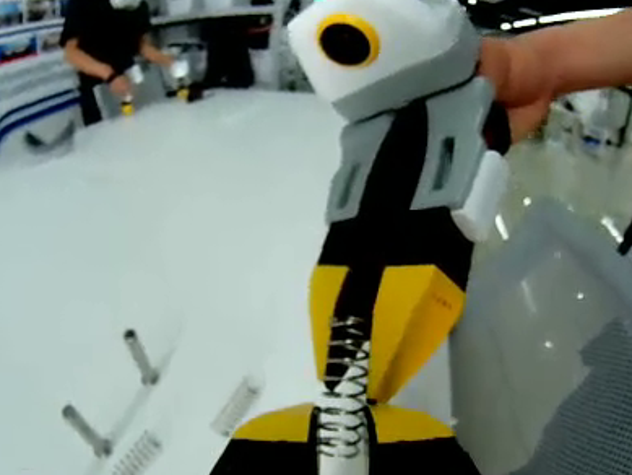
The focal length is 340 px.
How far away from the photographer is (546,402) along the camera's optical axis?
0.639 feet

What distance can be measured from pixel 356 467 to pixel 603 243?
254 mm

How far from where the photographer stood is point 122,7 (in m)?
1.008

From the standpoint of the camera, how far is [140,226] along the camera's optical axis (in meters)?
0.459

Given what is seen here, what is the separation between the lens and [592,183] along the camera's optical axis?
3069mm

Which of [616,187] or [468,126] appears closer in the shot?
[468,126]

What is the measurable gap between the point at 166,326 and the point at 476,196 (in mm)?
301

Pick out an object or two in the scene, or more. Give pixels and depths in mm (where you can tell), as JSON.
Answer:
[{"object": "mesh chair", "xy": [587, 400]}, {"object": "spring", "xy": [343, 391], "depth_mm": 109}]

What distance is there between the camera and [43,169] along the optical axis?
0.675 m

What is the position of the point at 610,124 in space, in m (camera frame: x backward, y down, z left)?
(-3.826, -1.868, -4.701)

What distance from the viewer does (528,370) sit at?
225 millimetres

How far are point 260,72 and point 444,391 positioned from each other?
2316 mm

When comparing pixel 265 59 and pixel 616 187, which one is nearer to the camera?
pixel 265 59

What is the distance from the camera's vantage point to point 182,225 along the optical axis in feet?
1.540

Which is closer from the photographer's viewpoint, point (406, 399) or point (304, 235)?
point (406, 399)

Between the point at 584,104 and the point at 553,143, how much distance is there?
104.4 cm

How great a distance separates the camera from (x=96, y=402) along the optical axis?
0.224 m

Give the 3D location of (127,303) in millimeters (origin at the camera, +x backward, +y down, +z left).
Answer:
(-329, 70, 205)
